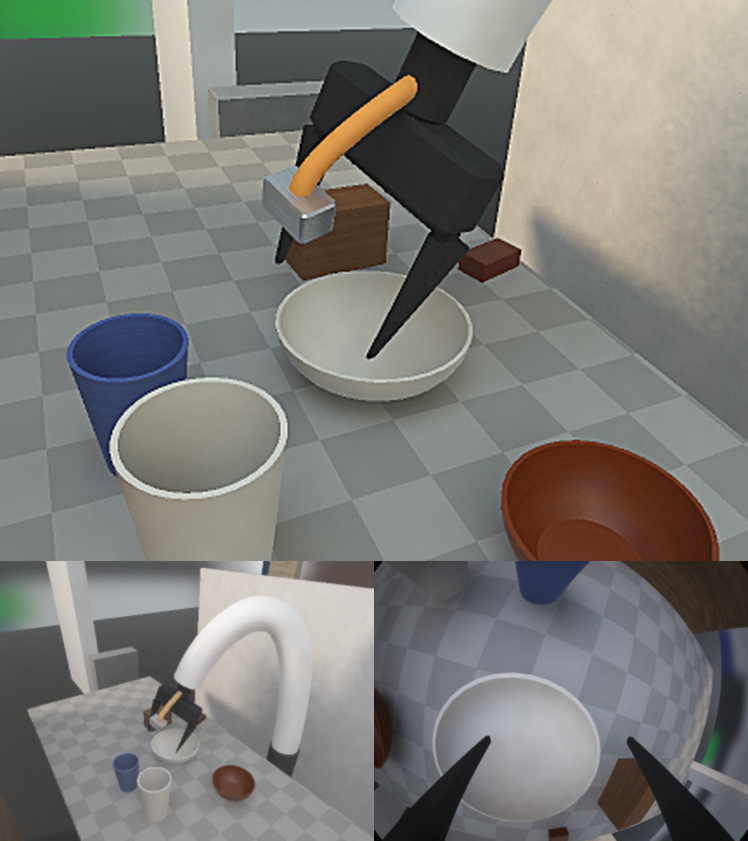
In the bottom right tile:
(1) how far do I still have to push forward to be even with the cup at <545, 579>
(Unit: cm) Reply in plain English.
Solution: The along-axis distance from the fingertips to the cup at <545, 579> works out to 2.1 centimetres.
